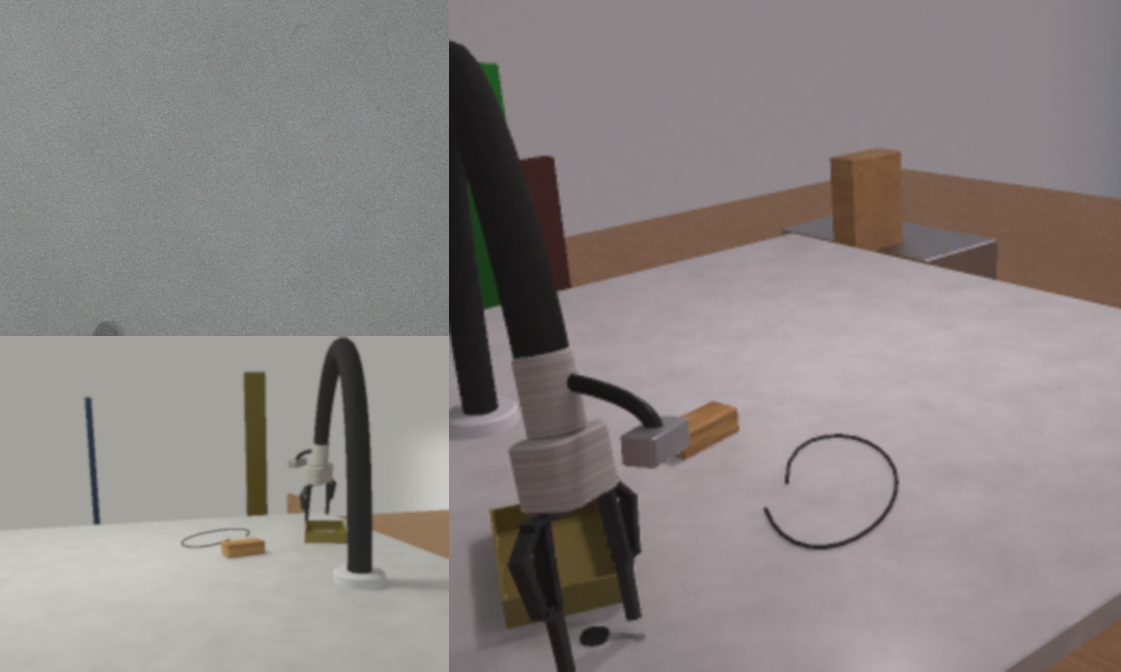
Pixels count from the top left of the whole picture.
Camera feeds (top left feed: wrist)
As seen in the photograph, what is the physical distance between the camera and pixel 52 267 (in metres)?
0.17

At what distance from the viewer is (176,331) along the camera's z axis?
0.566 feet

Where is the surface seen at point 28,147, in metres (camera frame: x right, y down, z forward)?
(-0.063, -0.007, 0.170)

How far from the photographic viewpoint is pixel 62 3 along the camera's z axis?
0.17 m

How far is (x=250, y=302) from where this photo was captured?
0.580ft

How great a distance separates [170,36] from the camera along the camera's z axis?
0.588 feet

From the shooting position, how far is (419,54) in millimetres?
191

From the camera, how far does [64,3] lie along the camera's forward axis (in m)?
0.17

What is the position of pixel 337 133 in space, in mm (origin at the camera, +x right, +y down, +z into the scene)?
(40, -12, 185)

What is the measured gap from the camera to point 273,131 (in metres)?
0.18

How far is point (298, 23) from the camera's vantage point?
0.19m

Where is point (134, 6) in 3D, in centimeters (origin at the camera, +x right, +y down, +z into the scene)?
(-3.0, -5.4, 17.8)
